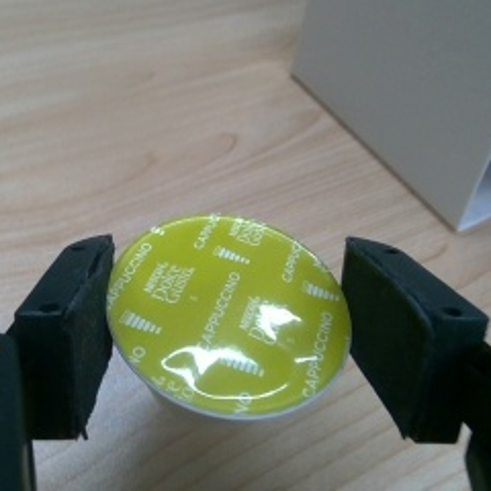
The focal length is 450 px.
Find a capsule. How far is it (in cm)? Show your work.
Pixel: (226, 311)
Edges: (109, 297), (349, 337)
Size in the image = √((349 - 109)² + (337 - 297)²) = 243 px
Physical size ≈ 4.8 cm
Depth = focal length · physical size / size in the image = 450 · 4.8 / 243 = 8.9 cm
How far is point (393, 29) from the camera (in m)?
0.18
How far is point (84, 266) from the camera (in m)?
0.08
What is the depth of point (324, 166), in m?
0.21
